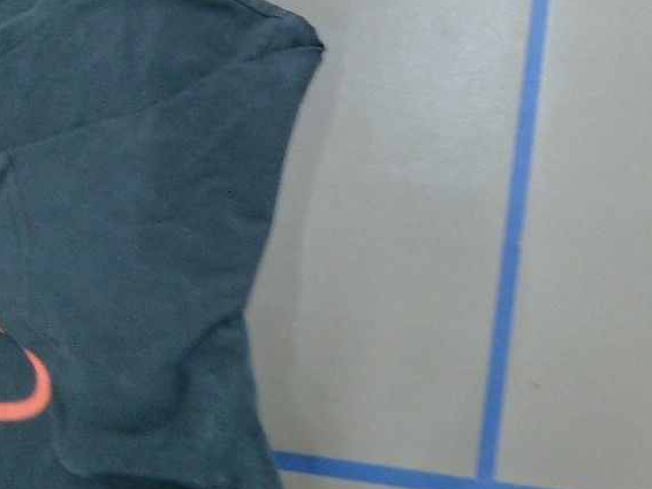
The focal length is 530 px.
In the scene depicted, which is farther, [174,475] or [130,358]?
[130,358]

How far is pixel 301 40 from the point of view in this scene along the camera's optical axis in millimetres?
302

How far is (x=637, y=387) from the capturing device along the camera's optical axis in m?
0.28

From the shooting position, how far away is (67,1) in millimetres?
314

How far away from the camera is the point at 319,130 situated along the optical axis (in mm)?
304

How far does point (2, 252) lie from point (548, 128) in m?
0.31

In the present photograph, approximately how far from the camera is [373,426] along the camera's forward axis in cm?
28.4

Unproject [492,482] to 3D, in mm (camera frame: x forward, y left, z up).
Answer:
(278, -87, -124)

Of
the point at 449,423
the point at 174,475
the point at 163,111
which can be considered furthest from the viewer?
the point at 163,111

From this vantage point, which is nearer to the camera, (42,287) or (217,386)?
(217,386)

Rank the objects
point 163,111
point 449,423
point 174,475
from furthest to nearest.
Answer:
1. point 163,111
2. point 449,423
3. point 174,475

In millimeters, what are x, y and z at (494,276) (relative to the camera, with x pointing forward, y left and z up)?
(290, -92, -18)

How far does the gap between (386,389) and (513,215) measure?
11.8cm

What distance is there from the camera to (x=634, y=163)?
11.59 inches

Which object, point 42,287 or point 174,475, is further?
point 42,287

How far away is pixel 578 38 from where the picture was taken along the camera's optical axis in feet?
1.00

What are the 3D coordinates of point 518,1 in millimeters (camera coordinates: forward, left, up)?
(307, -113, 142)

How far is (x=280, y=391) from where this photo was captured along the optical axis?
0.29m

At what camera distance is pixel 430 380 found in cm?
28.5

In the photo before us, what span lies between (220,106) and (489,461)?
242 mm

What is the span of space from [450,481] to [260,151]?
0.666ft

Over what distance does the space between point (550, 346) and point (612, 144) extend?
0.12 meters

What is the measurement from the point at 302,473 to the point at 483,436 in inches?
3.82
